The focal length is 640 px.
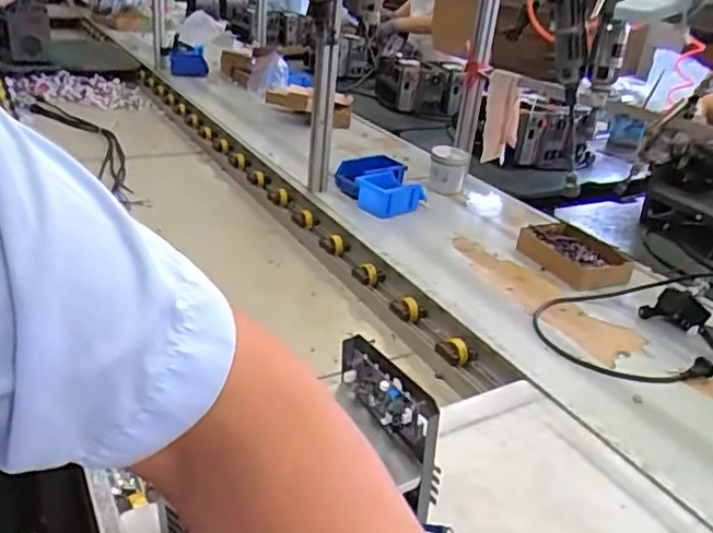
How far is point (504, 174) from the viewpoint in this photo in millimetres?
1869

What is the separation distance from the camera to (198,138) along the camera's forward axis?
7.078ft

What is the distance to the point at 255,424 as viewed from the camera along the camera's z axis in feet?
0.842

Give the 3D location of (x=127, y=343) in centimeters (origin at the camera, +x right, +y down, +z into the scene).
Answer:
(-8.2, 2.8, 23.1)

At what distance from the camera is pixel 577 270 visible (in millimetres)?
1342

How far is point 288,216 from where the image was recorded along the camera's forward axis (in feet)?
5.244

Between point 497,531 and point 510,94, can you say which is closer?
point 497,531

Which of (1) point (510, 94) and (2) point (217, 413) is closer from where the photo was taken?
(2) point (217, 413)

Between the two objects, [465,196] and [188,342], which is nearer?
[188,342]

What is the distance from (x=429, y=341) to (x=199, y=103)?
5.730 feet

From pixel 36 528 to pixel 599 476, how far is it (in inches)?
44.49

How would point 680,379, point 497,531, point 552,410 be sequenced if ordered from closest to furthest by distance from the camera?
point 497,531 < point 552,410 < point 680,379

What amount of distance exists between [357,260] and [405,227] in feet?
0.634

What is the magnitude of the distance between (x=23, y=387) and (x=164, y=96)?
2.464 meters

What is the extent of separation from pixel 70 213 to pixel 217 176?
1747 millimetres

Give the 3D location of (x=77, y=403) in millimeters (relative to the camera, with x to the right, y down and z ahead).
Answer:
(-98, 48, 227)

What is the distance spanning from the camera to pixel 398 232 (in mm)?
1503

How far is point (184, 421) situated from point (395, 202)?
134.0cm

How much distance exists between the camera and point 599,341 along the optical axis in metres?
1.104

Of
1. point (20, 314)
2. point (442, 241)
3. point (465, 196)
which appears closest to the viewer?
point (20, 314)

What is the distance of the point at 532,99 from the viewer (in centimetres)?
199.2

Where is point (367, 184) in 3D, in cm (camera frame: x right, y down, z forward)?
(2.7, -19.6, 152.8)

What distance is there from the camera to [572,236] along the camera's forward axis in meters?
1.464
